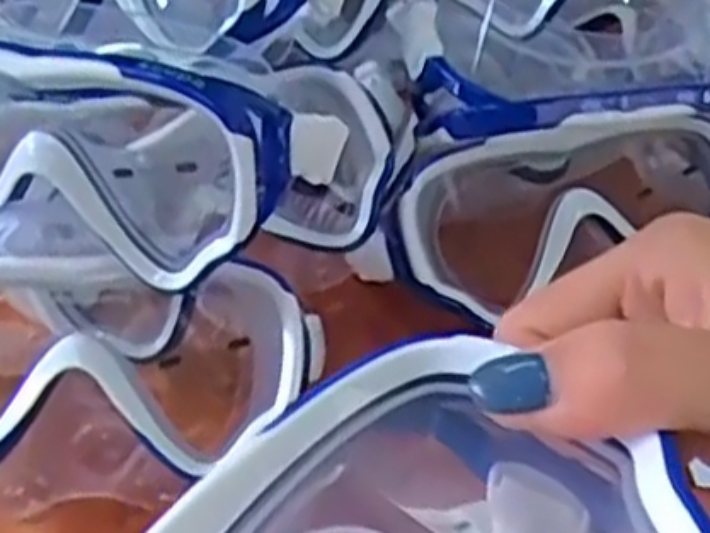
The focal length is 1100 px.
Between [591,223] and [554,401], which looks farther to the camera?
[591,223]

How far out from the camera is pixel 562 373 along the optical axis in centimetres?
20.1

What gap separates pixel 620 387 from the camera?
19.5 cm

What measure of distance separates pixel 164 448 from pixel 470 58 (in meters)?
0.219

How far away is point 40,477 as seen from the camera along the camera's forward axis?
1.481 feet

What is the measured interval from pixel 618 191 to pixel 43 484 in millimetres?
308

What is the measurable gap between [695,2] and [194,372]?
0.992 ft

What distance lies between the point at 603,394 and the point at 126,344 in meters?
0.325

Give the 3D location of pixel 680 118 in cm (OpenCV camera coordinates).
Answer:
(15.1, -6.9, 49.7)

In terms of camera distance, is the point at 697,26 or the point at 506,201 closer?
the point at 697,26

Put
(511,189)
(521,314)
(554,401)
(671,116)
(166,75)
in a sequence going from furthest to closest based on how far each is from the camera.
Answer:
(511,189)
(671,116)
(166,75)
(521,314)
(554,401)

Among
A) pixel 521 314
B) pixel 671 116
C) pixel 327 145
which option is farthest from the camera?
pixel 671 116

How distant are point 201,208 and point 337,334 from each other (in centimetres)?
10.2

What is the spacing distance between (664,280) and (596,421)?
41mm

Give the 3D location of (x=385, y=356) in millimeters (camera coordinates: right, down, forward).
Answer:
(6, 18, 221)

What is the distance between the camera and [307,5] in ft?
1.618

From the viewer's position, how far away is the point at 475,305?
1.554 ft

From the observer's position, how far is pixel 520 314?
23.3 cm

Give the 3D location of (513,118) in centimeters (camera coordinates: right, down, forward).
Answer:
(6.9, -6.5, 47.2)

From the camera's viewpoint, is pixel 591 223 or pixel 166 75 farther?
pixel 591 223

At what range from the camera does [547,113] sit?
0.466 meters

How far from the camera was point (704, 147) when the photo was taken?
51.6 centimetres

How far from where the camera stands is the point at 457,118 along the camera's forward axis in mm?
486
